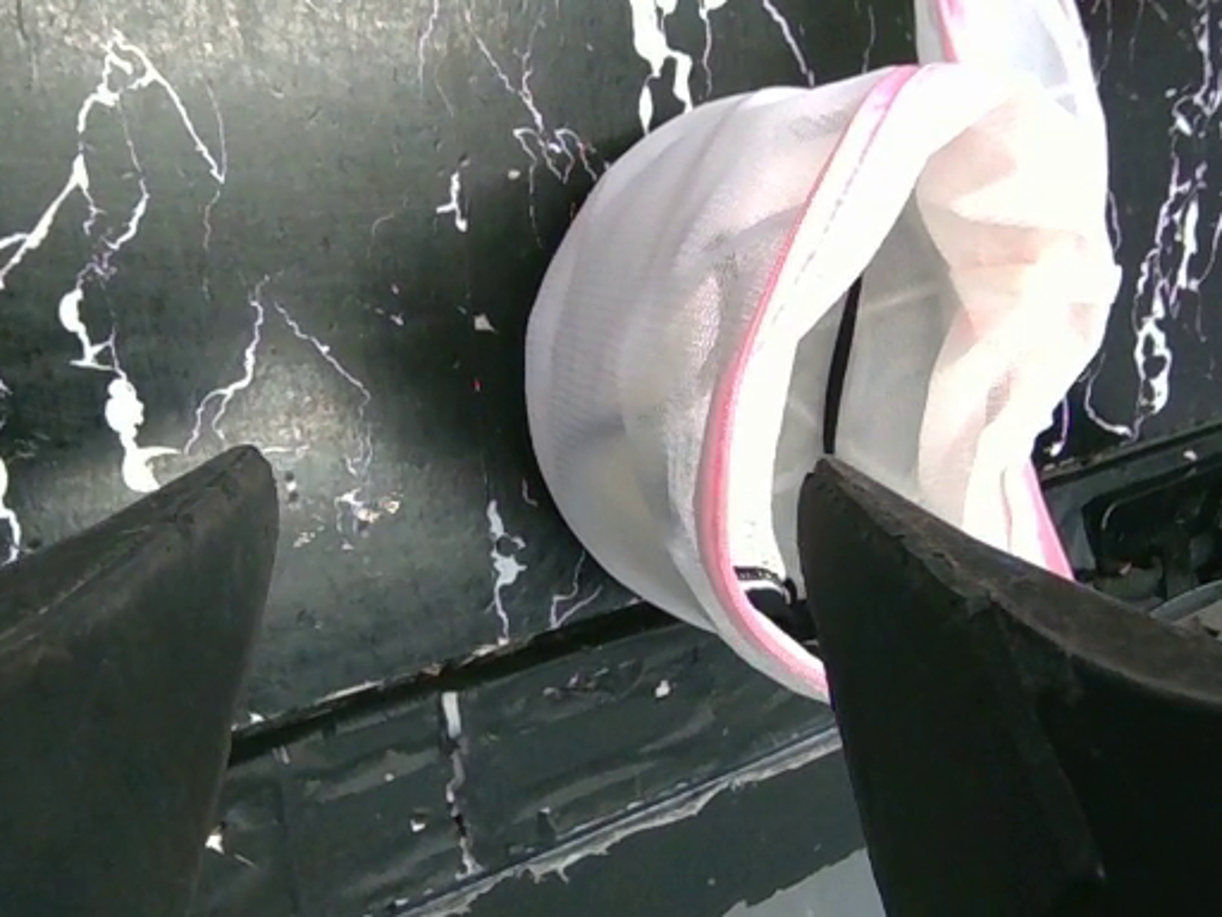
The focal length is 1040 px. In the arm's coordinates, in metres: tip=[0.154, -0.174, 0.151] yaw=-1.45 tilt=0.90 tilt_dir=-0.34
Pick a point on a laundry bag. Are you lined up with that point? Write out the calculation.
Laundry bag: pixel (831, 285)
Spot straight below the gripper: (282, 375)
Error right in the image ~ 0.066 m
Error up in the image ~ 0.027 m
Image right, in the arm's axes = (cos(yaw), sin(yaw)) = (cos(-1.45), sin(-1.45)) = (0.121, -0.993)
Image up, in the arm's axes = (-sin(yaw), cos(yaw)) = (0.993, 0.121)
Move = error right * image right + error up * image up = 0.066 * (0.121, -0.993) + 0.027 * (0.993, 0.121) = (0.035, -0.062) m
Target = tip + move = (0.154, -0.174) + (0.035, -0.062) = (0.189, -0.236) m
Length of the move = sqrt(0.035**2 + (-0.062)**2) = 0.071 m
Lined up (within 0.02 m)? 0.071 >= 0.02, so no
